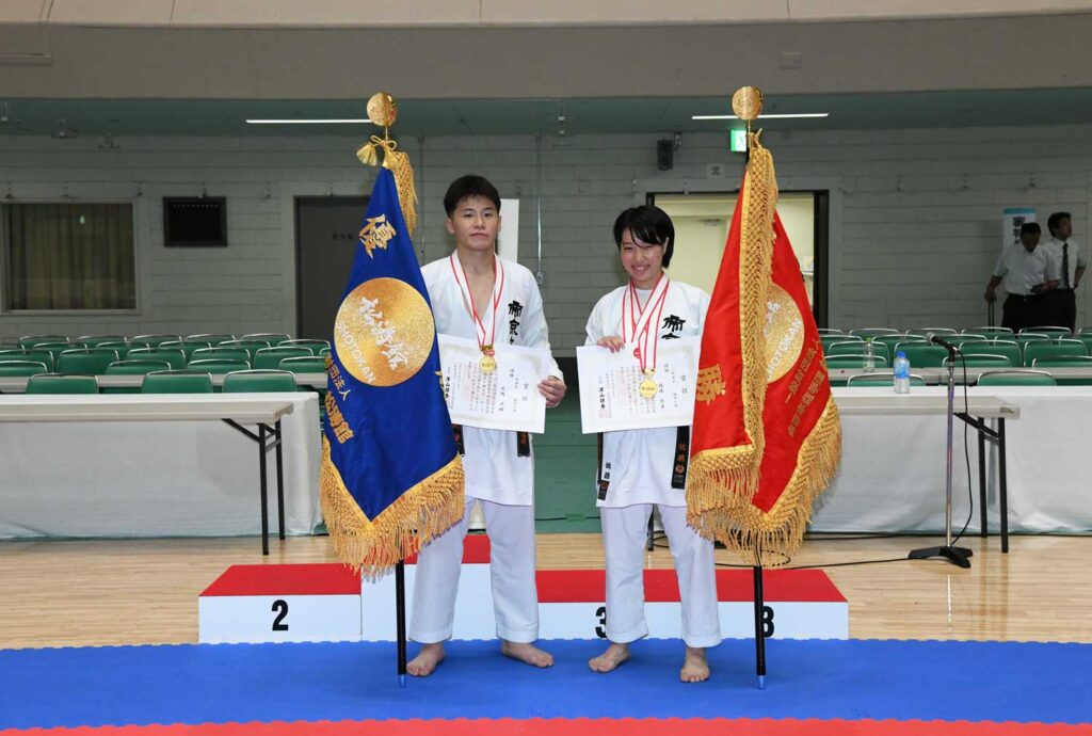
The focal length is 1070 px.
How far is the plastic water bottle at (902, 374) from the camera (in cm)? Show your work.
Opposite edges: (901, 350), (901, 393)
Actual span ≈ 23.2 cm
Span in the image = 393 - 350 = 43 px
Distance = focal length · actual span / span in the image = 1070 · 23.2 / 43 = 577.3 cm
